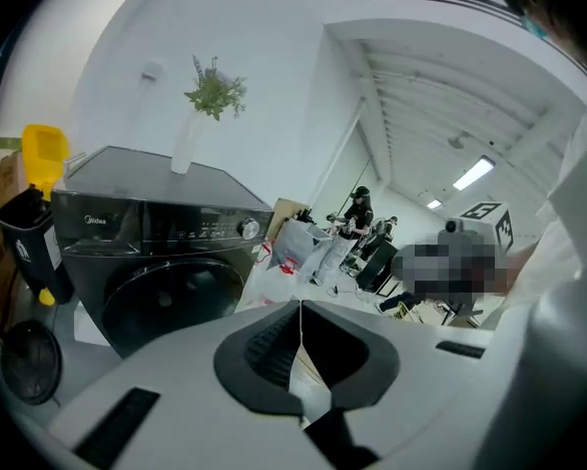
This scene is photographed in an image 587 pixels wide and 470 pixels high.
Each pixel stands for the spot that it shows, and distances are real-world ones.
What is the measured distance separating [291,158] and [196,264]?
4.287ft

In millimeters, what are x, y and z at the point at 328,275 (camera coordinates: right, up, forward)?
(520, -612, 2220)

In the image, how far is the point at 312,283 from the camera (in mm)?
2237

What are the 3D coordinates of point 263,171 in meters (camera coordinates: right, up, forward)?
(-0.257, 0.541, 1.227)

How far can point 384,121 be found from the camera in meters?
1.944

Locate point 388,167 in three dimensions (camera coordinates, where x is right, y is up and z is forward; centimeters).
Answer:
(272.7, 193.9, 368.4)

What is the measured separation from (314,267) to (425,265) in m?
1.855

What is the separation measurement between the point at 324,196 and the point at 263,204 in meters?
2.096

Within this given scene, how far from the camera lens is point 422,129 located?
152.1 cm

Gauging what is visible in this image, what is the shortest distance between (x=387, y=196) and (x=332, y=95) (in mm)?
4813

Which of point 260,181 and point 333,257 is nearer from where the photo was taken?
point 260,181

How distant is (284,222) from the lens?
1.786 metres

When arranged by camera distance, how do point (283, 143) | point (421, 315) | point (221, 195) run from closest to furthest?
point (221, 195)
point (283, 143)
point (421, 315)

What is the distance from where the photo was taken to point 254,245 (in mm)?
532

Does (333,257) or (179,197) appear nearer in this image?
(179,197)

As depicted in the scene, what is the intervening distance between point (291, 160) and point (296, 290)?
1.557 metres

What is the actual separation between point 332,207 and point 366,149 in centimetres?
144.5

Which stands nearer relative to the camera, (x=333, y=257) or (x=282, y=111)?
(x=282, y=111)

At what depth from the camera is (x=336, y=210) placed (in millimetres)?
3246

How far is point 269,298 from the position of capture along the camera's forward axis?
40.89 inches

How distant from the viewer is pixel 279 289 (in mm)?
1031

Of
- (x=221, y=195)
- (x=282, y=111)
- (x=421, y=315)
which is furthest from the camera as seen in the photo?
(x=421, y=315)

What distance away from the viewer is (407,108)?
1340mm
